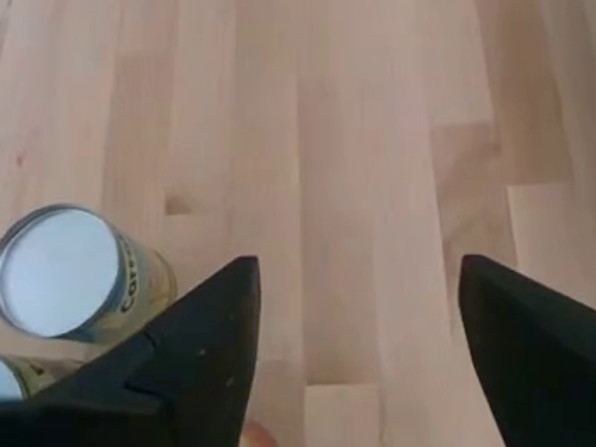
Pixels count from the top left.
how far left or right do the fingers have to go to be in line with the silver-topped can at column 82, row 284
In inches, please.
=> 5.0 inches to the left
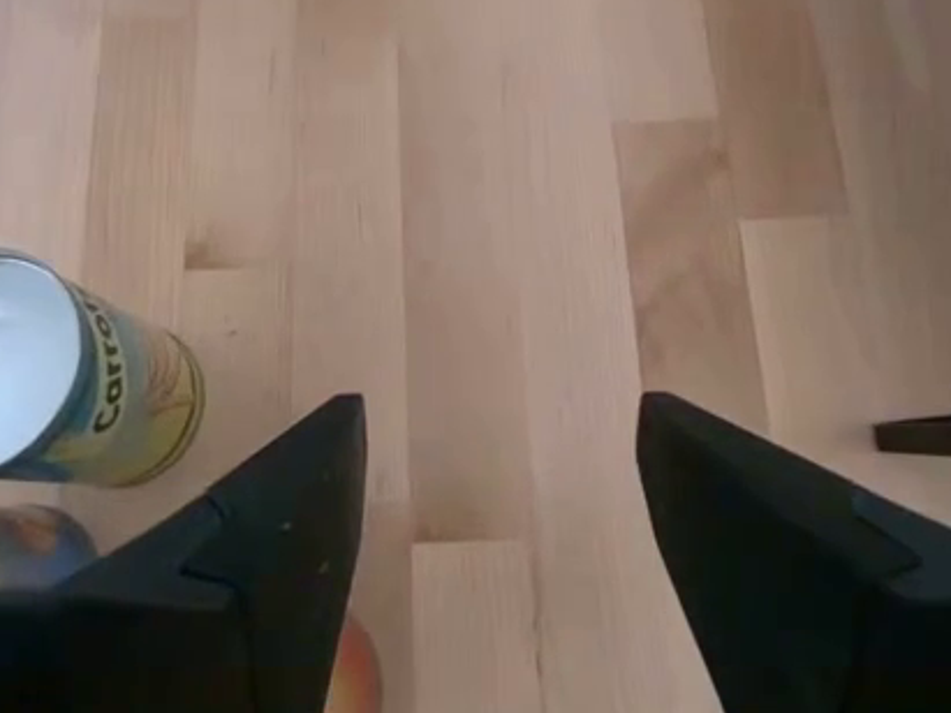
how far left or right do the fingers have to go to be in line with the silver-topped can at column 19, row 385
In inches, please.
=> 5.2 inches to the left
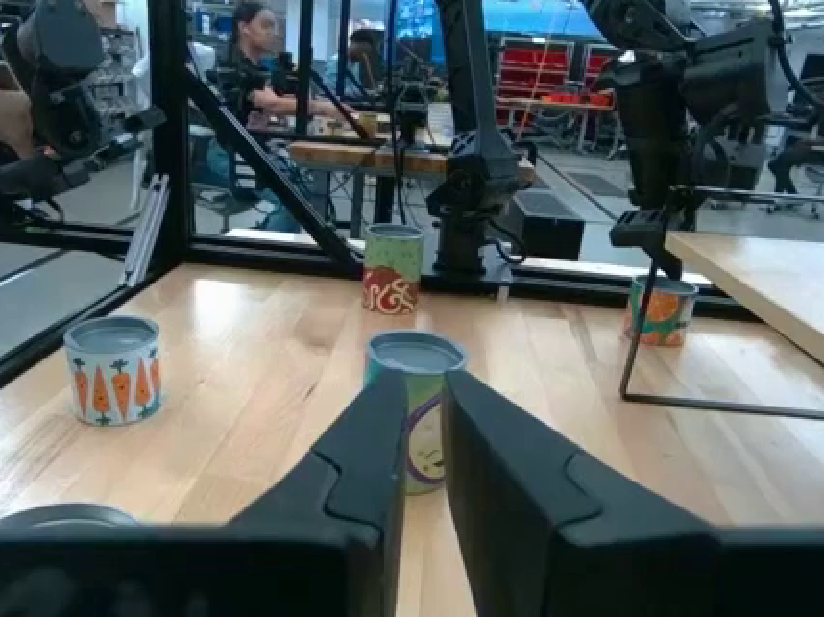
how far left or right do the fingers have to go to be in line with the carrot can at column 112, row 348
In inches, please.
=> 7.5 inches to the left
